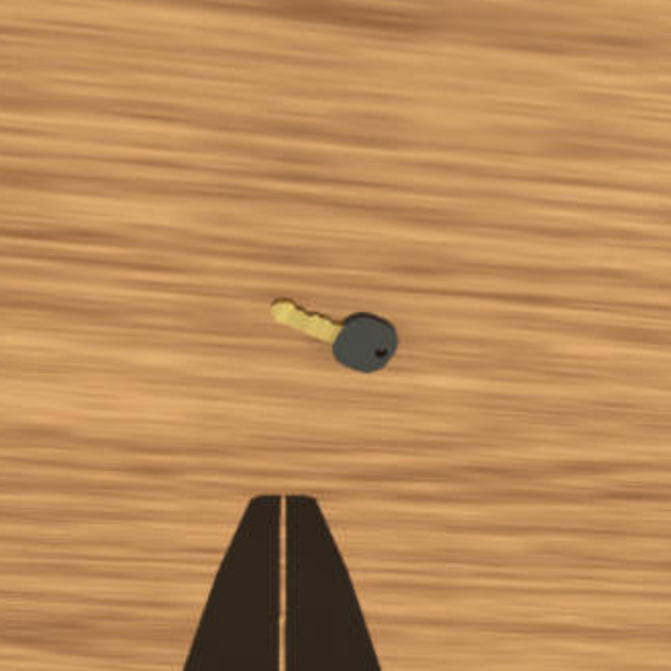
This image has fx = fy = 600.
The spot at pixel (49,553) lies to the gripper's left.
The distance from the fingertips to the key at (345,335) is 70 mm.
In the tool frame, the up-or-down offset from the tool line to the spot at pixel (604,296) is 7 mm up.
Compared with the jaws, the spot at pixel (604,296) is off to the right.
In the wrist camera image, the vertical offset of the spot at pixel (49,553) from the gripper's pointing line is 107 mm down.
